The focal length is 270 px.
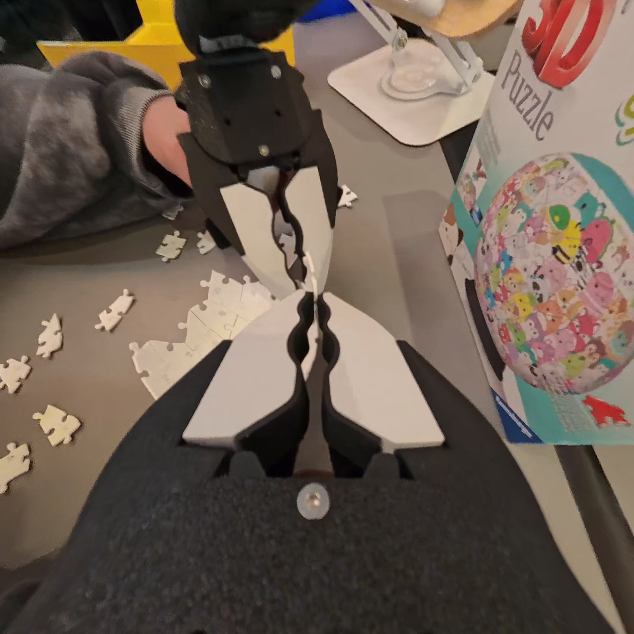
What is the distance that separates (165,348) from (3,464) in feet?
0.581

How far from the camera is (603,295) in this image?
0.343ft

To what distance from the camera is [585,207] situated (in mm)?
108

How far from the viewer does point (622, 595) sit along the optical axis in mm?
145

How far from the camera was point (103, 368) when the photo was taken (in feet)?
0.812

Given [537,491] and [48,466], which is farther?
[48,466]

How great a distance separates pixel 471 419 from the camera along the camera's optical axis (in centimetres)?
6.8

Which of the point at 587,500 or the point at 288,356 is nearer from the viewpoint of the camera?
the point at 288,356

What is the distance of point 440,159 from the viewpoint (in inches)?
12.10

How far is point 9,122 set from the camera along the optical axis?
24.1 cm

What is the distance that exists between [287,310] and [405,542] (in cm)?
8.1

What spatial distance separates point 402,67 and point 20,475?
62.1 centimetres

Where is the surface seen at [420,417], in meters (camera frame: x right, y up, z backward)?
(0.027, -0.026, -0.069)

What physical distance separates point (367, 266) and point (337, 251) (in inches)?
1.38

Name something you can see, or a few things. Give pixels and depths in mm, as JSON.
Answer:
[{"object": "grey sleeve", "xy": [68, 137], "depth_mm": 221}, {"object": "white stand", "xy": [405, 96], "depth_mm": 352}]

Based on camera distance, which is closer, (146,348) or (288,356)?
(288,356)

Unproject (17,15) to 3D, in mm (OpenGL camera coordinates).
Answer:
(-2621, 2638, -2329)

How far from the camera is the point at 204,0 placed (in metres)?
0.089
